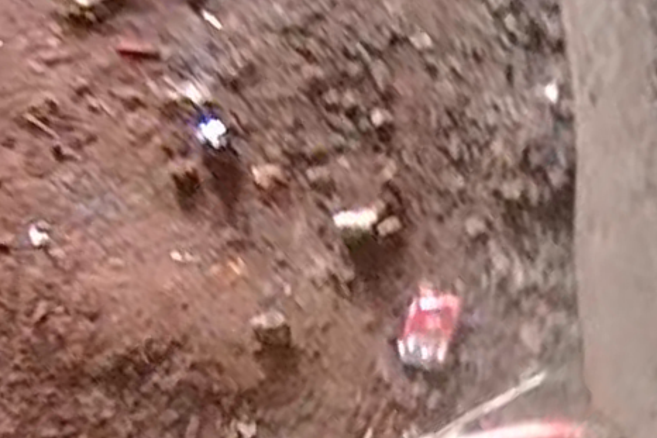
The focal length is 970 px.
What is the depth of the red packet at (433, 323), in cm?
143.9
